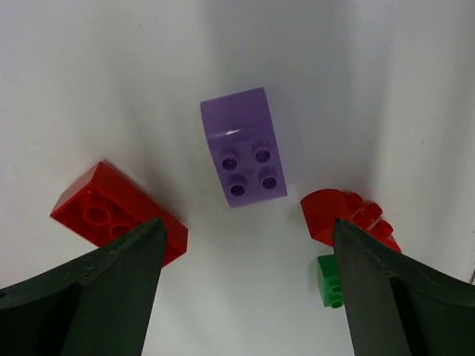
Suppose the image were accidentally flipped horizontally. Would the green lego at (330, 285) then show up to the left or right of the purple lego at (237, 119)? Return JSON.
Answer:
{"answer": "left"}
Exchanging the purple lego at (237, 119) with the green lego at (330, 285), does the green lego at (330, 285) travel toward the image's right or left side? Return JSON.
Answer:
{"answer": "left"}
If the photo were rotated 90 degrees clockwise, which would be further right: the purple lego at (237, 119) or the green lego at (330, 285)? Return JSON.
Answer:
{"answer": "the purple lego"}
